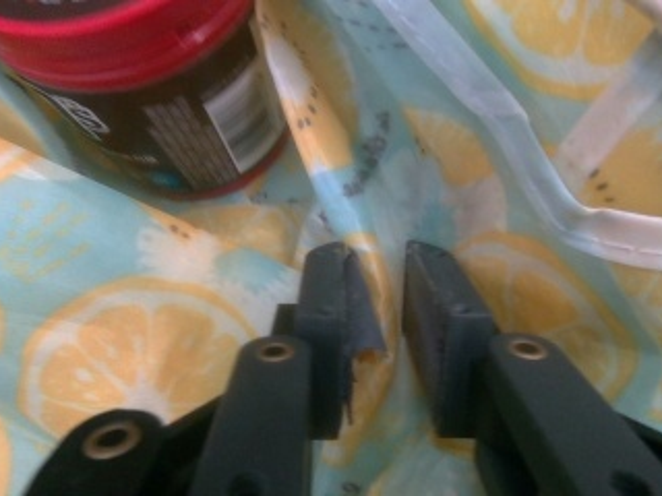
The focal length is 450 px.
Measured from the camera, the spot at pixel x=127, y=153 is 11.9 cm away.
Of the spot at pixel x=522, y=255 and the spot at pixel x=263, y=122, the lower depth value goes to the spot at pixel x=522, y=255.
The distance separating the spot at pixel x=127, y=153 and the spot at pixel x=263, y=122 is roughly 3.8 cm.
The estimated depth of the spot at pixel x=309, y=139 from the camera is 10.5 cm.
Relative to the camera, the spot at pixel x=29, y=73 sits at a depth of 9.4 cm.
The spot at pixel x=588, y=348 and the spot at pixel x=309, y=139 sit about 7.5 cm from each other.
